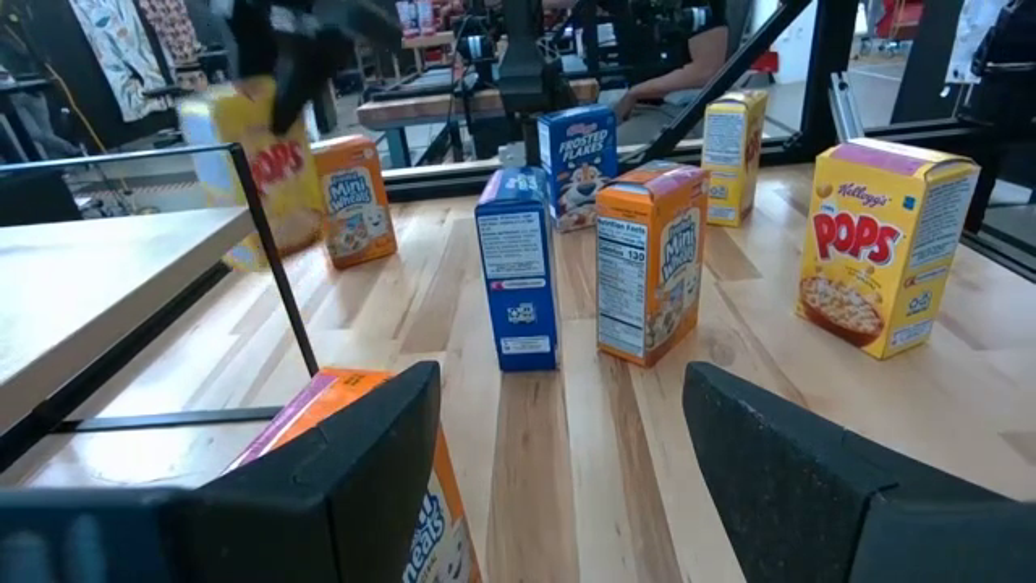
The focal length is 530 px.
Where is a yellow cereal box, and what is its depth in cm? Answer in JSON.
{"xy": [894, 188], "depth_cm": 29.9}
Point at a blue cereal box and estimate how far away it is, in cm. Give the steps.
Location: (577, 130)
Endpoints: (574, 107), (585, 226)
Size in pixels = sqrt((585 - 574)^2 + (226 - 107)^2) = 120 px
Real size: about 12.8 cm
Distance = focal length * real size / size in pixels = 530 * 12.8 / 120 = 56.5 cm
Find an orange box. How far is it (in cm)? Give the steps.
Location: (358, 224)
Endpoints: (339, 138), (364, 260)
Size in pixels = sqrt((364 - 339)^2 + (260 - 138)^2) = 125 px
Real size: about 12.8 cm
Distance = focal length * real size / size in pixels = 530 * 12.8 / 125 = 54.3 cm
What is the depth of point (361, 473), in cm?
6.6
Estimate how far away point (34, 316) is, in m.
0.187
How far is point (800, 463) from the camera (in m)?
0.069
